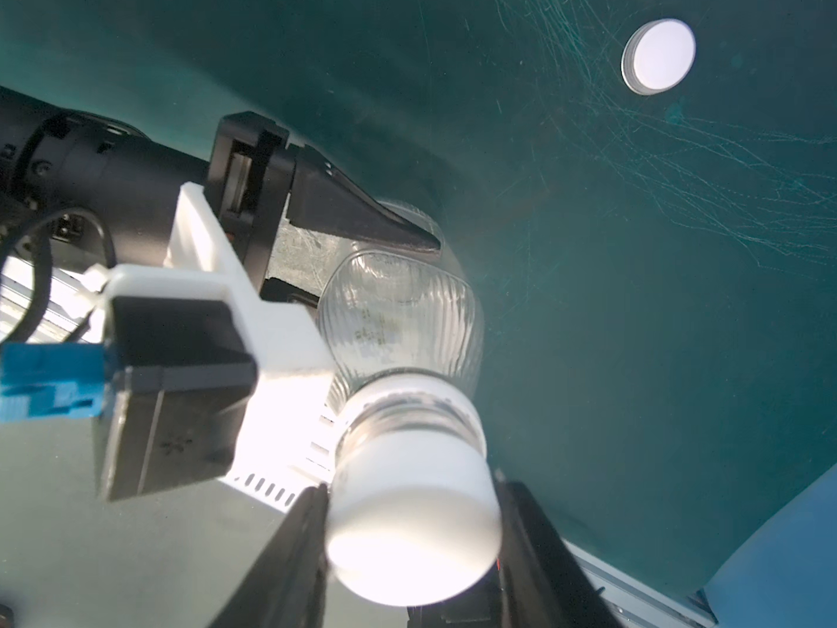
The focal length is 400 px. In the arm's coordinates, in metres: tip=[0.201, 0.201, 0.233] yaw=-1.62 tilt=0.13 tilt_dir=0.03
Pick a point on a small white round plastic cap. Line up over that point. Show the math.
Small white round plastic cap: at (660, 53)
Where the gripper would land: (412, 253)
Offset right in the picture ≈ 0.158 m
Offset up in the picture ≈ 0.129 m
Picture right, in the arm's axes = (cos(yaw), sin(yaw)) = (cos(-1.62), sin(-1.62)) = (-0.049, -0.999)
Picture up, in the arm's axes = (-sin(yaw), cos(yaw)) = (0.999, -0.049)
Move = offset right · picture right + offset up · picture up = 0.158 · (-0.049, -0.999) + 0.129 · (0.999, -0.049) = (0.121, -0.164) m
Goal = tip + move = (0.201, 0.201) + (0.121, -0.164) = (0.322, 0.037) m
Distance to move = √(0.121² + (-0.164)²) = 0.204 m
Already lined up (within 0.02 m)? 0.204 ≥ 0.02, so no
